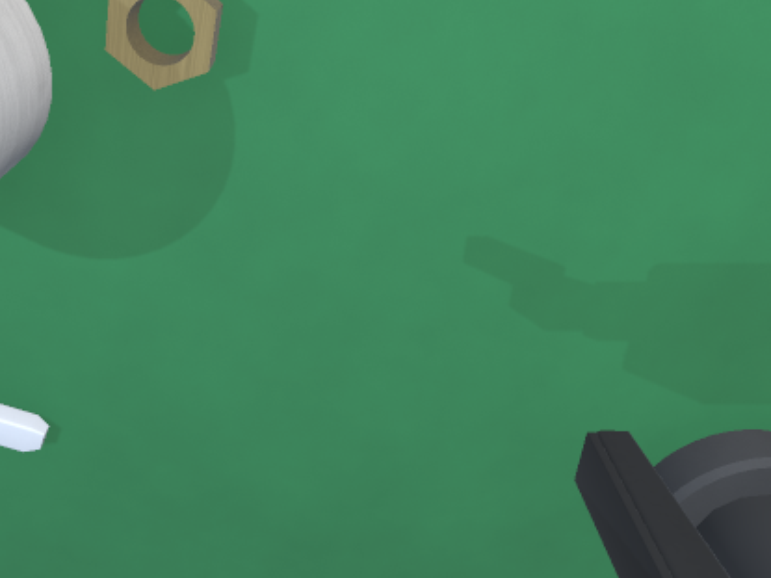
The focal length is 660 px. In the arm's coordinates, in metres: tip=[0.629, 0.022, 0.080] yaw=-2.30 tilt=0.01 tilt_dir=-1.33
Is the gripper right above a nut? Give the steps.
Nut: pixel (134, 41)
Going straight down, the gripper lands at: (279, 122)
Error right in the picture ≈ -0.045 m
Error up in the picture ≈ 0.029 m
Picture right, in the arm's axes = (cos(yaw), sin(yaw)) = (cos(-2.30), sin(-2.30)) = (-0.666, -0.746)
Picture up, in the arm's axes = (-sin(yaw), cos(yaw)) = (0.746, -0.666)
Move = error right × picture right + error up × picture up = -0.045 × (-0.666, -0.746) + 0.029 × (0.746, -0.666) = (0.052, 0.014) m
Target = tip + move = (0.629, 0.022) + (0.052, 0.014) = (0.681, 0.036) m
Distance to move = √(0.052² + 0.014²) = 0.054 m
Lined up (within 0.02 m)? 0.054 ≥ 0.02, so no
